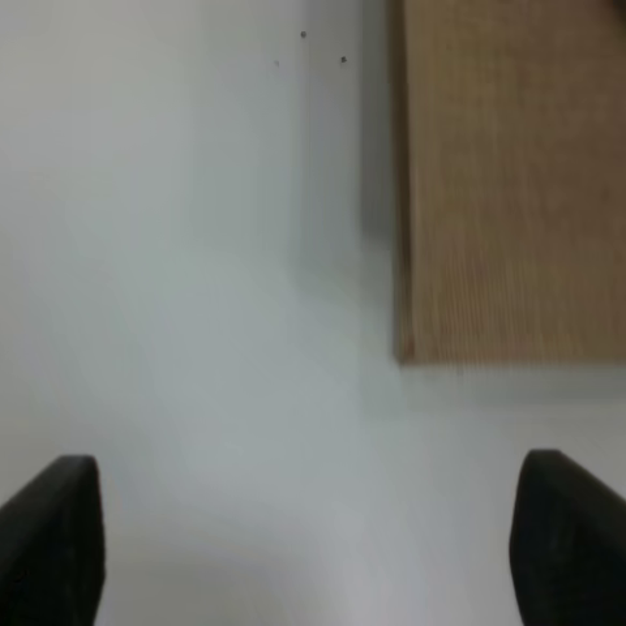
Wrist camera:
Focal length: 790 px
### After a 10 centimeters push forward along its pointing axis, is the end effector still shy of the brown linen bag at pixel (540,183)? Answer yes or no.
Yes.

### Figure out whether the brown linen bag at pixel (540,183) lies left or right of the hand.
right

